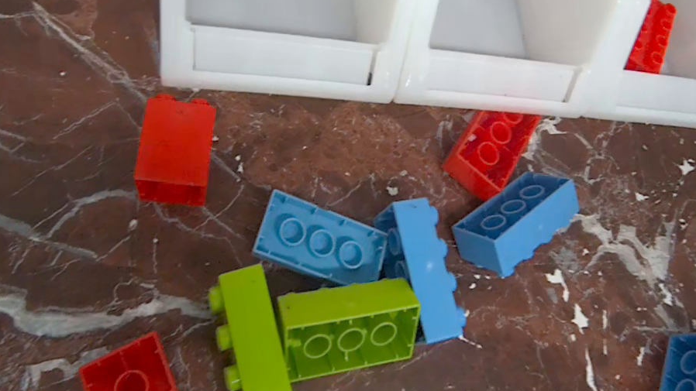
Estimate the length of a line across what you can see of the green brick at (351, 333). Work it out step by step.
True size ≈ 3.9 cm
Edges: (345, 286), (357, 368)
Size in pixels = √((357 − 345)² + (368 − 286)²) = 83 px
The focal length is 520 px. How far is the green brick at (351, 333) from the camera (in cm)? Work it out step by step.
Depth = focal length × true size / size in pixels = 520 × 3.9 / 83 = 24.4 cm
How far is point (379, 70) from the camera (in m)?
0.271
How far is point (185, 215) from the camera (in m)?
0.262
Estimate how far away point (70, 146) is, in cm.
25.9
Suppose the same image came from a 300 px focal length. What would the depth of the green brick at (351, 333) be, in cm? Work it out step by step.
Depth = focal length × true size / size in pixels = 300 × 3.9 / 83 = 14.1 cm
